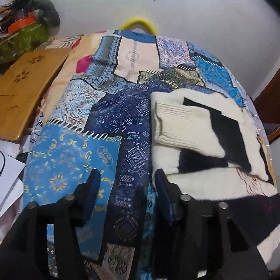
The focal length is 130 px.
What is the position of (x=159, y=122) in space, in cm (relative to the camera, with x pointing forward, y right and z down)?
(20.1, 2.9, -2.7)

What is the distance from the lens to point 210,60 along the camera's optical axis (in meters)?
0.52

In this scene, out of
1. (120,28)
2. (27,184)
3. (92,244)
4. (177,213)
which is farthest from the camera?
(120,28)

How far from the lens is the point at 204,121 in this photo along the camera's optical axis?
0.22m

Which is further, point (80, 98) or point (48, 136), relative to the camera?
point (80, 98)

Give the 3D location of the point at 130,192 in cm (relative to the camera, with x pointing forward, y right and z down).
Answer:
(17.2, -1.2, 7.2)

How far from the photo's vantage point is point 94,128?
246 mm

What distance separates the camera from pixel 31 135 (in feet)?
0.90

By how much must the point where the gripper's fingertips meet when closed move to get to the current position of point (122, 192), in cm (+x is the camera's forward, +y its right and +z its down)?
(4.2, -1.0, 3.9)

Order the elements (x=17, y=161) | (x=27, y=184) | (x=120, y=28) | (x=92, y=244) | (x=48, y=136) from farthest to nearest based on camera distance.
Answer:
(x=120, y=28) → (x=17, y=161) → (x=48, y=136) → (x=27, y=184) → (x=92, y=244)

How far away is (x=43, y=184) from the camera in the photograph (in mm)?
165

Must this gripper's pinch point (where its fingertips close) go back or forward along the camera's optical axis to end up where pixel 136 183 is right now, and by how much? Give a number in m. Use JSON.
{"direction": "forward", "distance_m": 0.047}

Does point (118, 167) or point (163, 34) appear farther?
point (163, 34)

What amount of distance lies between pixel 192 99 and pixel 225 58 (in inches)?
65.95

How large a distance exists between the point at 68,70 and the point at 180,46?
52.3cm

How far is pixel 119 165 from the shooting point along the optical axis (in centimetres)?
19.6

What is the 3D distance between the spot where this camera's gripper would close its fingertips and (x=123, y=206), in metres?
0.06

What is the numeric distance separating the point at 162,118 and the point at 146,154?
2.37 inches

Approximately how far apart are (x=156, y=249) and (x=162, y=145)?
145mm

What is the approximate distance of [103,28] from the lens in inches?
37.63

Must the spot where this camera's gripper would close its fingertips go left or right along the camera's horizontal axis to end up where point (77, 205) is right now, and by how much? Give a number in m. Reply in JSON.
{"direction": "left", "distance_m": 0.027}

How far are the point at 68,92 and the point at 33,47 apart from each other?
86.7 centimetres

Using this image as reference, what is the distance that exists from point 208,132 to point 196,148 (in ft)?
0.15

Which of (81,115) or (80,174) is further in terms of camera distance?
(81,115)

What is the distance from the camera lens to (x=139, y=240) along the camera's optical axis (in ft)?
0.43

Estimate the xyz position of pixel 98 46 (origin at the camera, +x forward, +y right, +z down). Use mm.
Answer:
(413, -157, -376)

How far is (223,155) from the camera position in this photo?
0.19m
